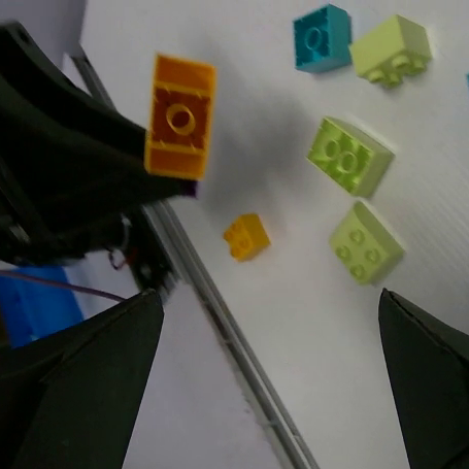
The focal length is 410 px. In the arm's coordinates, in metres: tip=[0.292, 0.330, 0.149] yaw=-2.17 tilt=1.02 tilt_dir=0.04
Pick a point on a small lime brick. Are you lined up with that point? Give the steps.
Small lime brick: pixel (368, 252)
Spot straight below the gripper: (431, 259)
Error right in the picture ≈ -0.032 m
Error up in the picture ≈ 0.003 m
Picture right, in the arm's axes = (cos(yaw), sin(yaw)) = (cos(-2.17), sin(-2.17)) = (-0.564, -0.826)
Picture up, in the arm's axes = (-sin(yaw), cos(yaw)) = (0.826, -0.564)
Move = error right * picture right + error up * picture up = -0.032 * (-0.564, -0.826) + 0.003 * (0.826, -0.564) = (0.021, 0.025) m
New position = tip + move = (0.292, 0.330) + (0.021, 0.025) = (0.313, 0.355) m
Length of the move = sqrt(0.021^2 + 0.025^2) = 0.033 m
Lined up (within 0.02 m)? 0.033 >= 0.02, so no
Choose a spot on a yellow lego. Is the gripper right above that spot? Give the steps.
Yellow lego: pixel (244, 236)
Spot straight below the gripper: (431, 259)
Error right in the picture ≈ -0.159 m
Error up in the picture ≈ 0.003 m
Picture right, in the arm's axes = (cos(yaw), sin(yaw)) = (cos(-2.17), sin(-2.17)) = (-0.564, -0.826)
Picture up, in the arm's axes = (-sin(yaw), cos(yaw)) = (0.826, -0.564)
Move = error right * picture right + error up * picture up = -0.159 * (-0.564, -0.826) + 0.003 * (0.826, -0.564) = (0.092, 0.130) m
New position = tip + move = (0.292, 0.330) + (0.092, 0.130) = (0.384, 0.460) m
Length of the move = sqrt(0.092^2 + 0.130^2) = 0.159 m
Lined up (within 0.02 m)? 0.159 >= 0.02, so no
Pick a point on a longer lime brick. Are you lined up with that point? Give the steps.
Longer lime brick: pixel (343, 152)
Spot straight below the gripper: (431, 259)
Error right in the picture ≈ -0.053 m
Error up in the picture ≈ 0.065 m
Picture right, in the arm's axes = (cos(yaw), sin(yaw)) = (cos(-2.17), sin(-2.17)) = (-0.564, -0.826)
Picture up, in the arm's axes = (-sin(yaw), cos(yaw)) = (0.826, -0.564)
Move = error right * picture right + error up * picture up = -0.053 * (-0.564, -0.826) + 0.065 * (0.826, -0.564) = (0.084, 0.007) m
New position = tip + move = (0.292, 0.330) + (0.084, 0.007) = (0.376, 0.337) m
Length of the move = sqrt(0.084^2 + 0.007^2) = 0.084 m
Lined up (within 0.02 m)? 0.084 >= 0.02, so no
